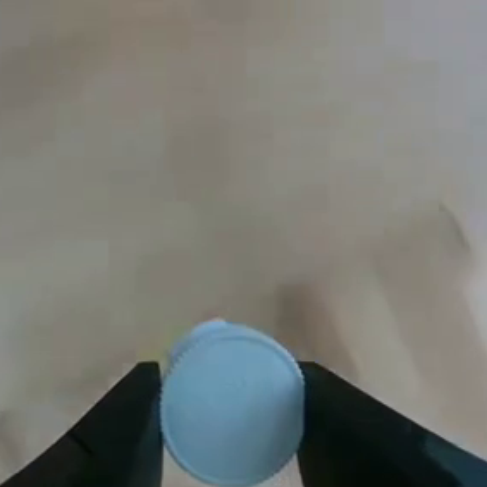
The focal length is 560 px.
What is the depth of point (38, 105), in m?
0.248
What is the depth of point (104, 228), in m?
0.250
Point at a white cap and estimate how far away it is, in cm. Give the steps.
Pixel: (234, 386)
Opposite edges: (232, 324), (232, 486)
Apparent size = 486 - 324 = 162 px
Actual size ≈ 2.8 cm
Distance = focal length × actual size / apparent size = 560 × 2.8 / 162 = 9.7 cm
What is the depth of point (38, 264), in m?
0.246
